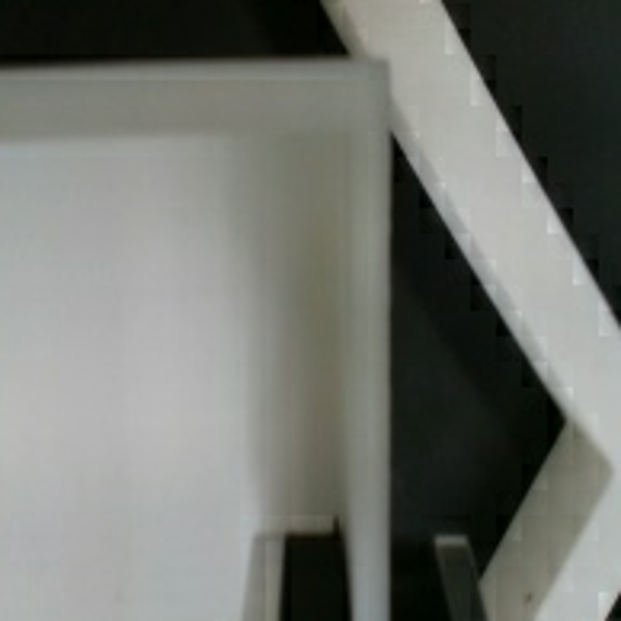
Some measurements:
[INFO] the spot at pixel column 552, row 116 range from camera (mm): 180
[INFO] depth at the spot at pixel column 520, row 254 (mm): 155
[INFO] depth of the spot at pixel column 532, row 593 (mm): 177
[INFO] depth at the spot at pixel column 500, row 388 (mm): 191
[INFO] true distance the spot at pixel column 398, row 414 to the spot at pixel column 561, row 456 (mm): 63
